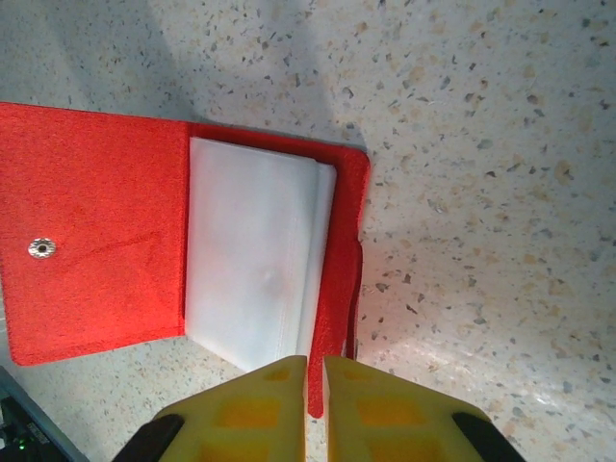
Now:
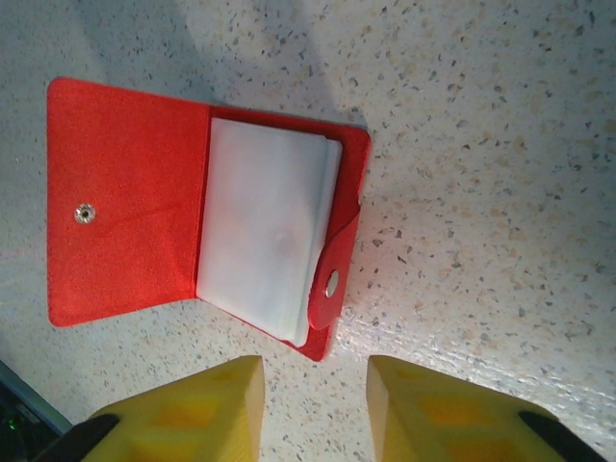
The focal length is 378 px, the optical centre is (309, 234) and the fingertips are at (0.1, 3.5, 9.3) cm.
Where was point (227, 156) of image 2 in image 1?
[207, 181]
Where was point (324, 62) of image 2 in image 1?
[313, 68]
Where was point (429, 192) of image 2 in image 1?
[444, 230]
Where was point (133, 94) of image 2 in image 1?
[88, 115]
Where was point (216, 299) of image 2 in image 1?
[204, 341]
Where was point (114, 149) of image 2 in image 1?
[70, 177]
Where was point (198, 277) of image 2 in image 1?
[186, 314]
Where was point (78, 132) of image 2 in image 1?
[24, 161]
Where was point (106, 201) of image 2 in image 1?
[67, 234]
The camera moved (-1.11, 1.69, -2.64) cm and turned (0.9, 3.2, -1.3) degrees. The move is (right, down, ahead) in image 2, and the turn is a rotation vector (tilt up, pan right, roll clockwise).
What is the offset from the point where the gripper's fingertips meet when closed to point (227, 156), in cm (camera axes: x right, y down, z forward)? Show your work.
Same point in image 1: (207, 181)
Lens distortion: small
With the camera's turn undone = (207, 181) rotated by (-0.9, -3.2, 1.3) degrees = (185, 184)
Parallax in x = 185 - 227 = -42 px
Pixels from centre = 185 - 309 = -124 px
Depth = (focal length × move right - pixels from centre × move ahead) / parallax = (378 × (-1.11) - (-124) × (-2.64)) / (-42) = (-419.58 - 327.36) / (-42) = -746.94 / (-42) = 17.8 cm
Right of the camera = (x - centre x) × depth / focal length = (227 - 309) × 17.8 / 378 = -3.9 cm
Down from the camera = (y - centre y) × depth / focal length = (156 - 234) × 17.8 / 378 = -3.7 cm
From the fingertips = (right, down, depth) - fingertips = (-3.9, -3.7, 17.8) - (0.1, 3.5, 9.3) = (-4.0, -7.2, 8.5) cm
Is that point where the fingertips would close? no
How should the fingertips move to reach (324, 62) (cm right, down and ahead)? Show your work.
Same point in image 1: (313, 68)
Lens distortion: small
With the camera's turn undone = (313, 68) rotated by (-0.9, -3.2, 1.3) degrees = (296, 75)
Parallax in x = 296 - 324 = -28 px
Pixels from centre = 296 - 309 = -13 px
Depth = (focal length × move right - pixels from centre × move ahead) / parallax = (378 × (-1.11) - (-13) × (-2.64)) / (-28) = (-419.58 - 34.32) / (-28) = -453.9 / (-28) = 16.2 cm
Right of the camera = (x - centre x) × depth / focal length = (324 - 309) × 16.2 / 378 = 0.6 cm
Down from the camera = (y - centre y) × depth / focal length = (62 - 234) × 16.2 / 378 = -7.4 cm
From the fingertips = (right, down, depth) - fingertips = (0.6, -7.4, 16.2) - (0.1, 3.5, 9.3) = (0.5, -10.9, 6.9) cm
Is that point where the fingertips would close? no
